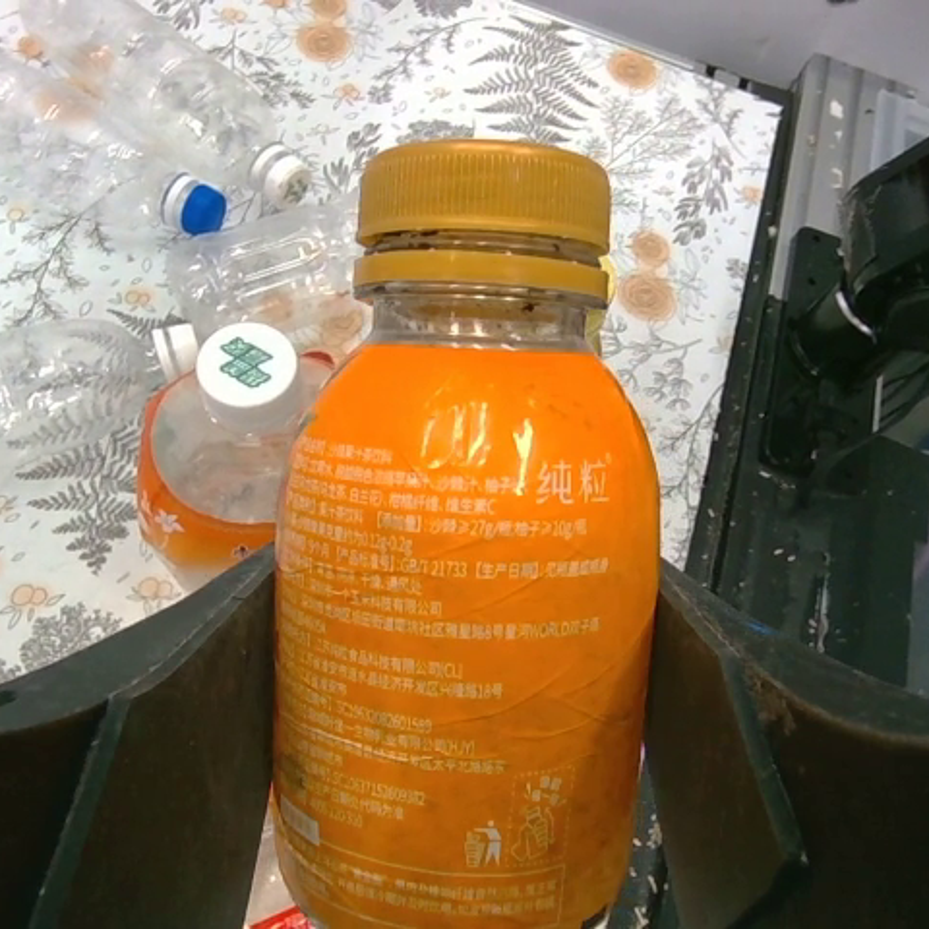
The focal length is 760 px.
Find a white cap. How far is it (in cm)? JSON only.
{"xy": [246, 362], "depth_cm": 22.1}
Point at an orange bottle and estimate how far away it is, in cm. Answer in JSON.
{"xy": [467, 550], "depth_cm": 9.5}
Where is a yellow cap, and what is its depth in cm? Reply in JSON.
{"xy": [479, 184], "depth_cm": 10.1}
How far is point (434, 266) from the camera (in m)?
0.103
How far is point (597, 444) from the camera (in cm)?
10.4
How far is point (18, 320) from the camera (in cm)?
43.1
